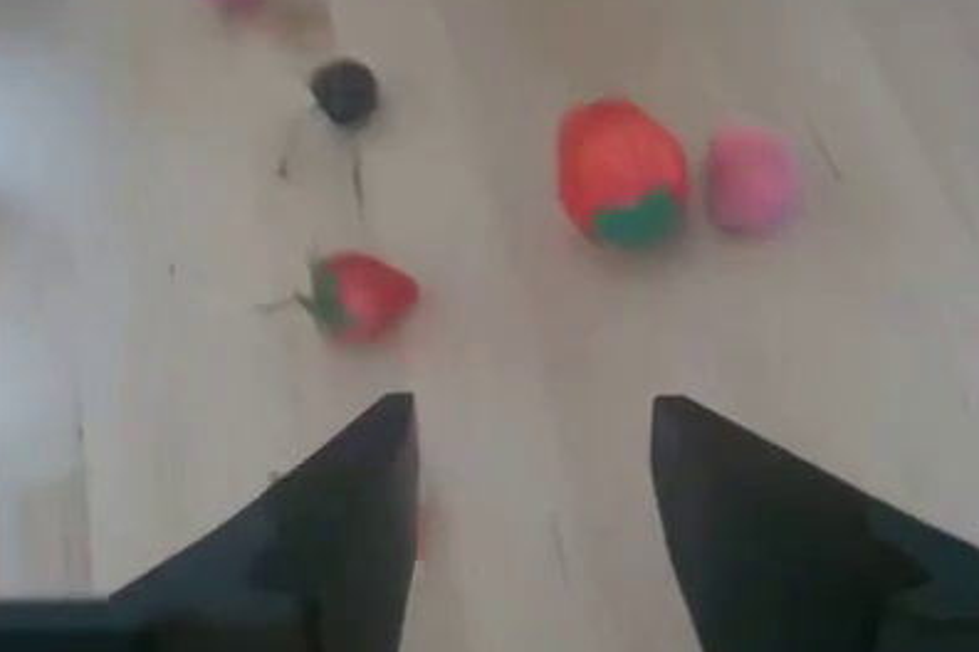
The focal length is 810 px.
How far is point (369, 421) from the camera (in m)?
0.097
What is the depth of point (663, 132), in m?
0.246
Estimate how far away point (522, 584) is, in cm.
24.9
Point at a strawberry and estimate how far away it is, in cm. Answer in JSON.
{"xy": [362, 297], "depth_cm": 27.4}
